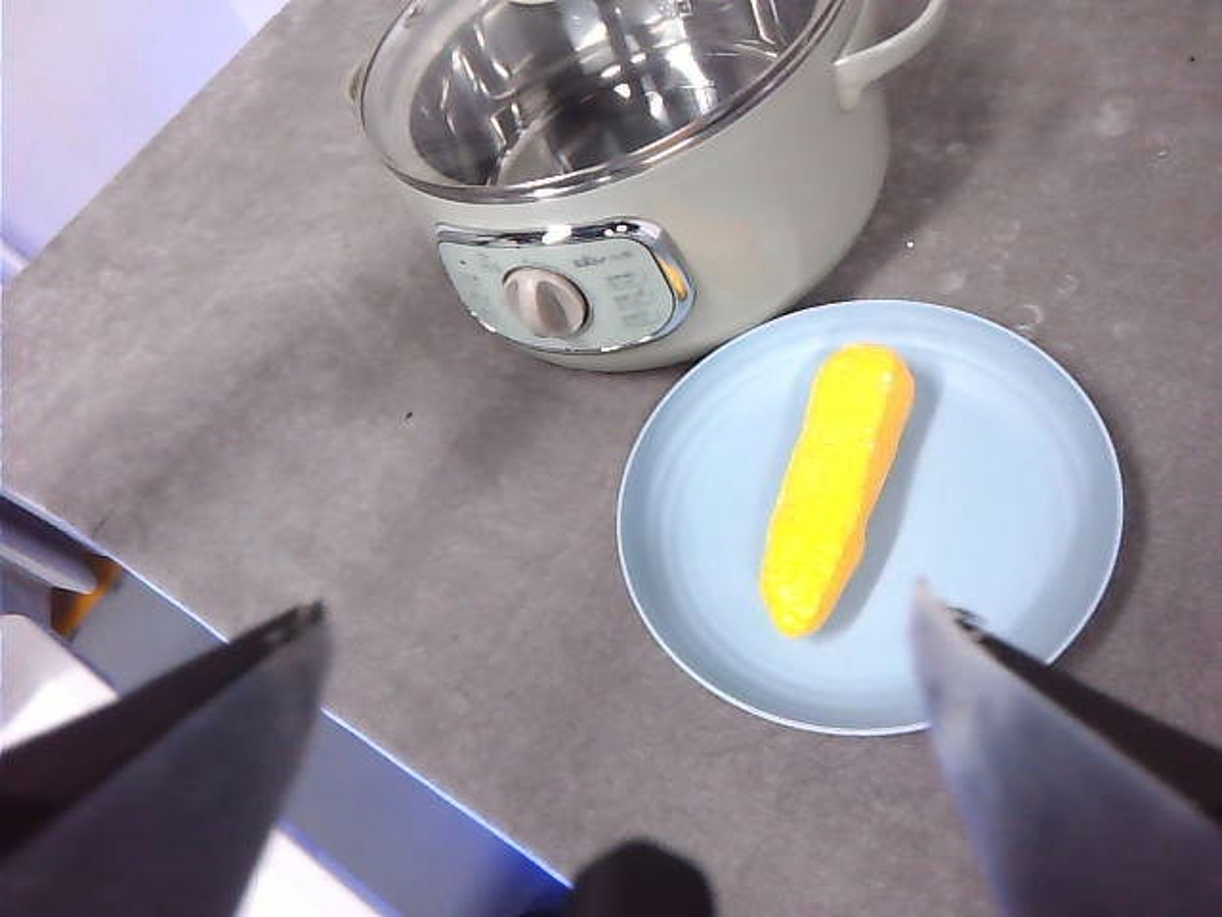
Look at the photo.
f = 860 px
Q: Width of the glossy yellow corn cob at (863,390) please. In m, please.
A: 0.037 m.
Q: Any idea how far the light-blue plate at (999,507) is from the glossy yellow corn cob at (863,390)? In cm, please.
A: 7.2 cm.
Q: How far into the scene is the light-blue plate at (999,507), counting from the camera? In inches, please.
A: 13.8 in.
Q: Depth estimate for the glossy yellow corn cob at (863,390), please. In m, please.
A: 0.358 m.
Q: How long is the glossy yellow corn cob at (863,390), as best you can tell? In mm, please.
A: 127 mm.
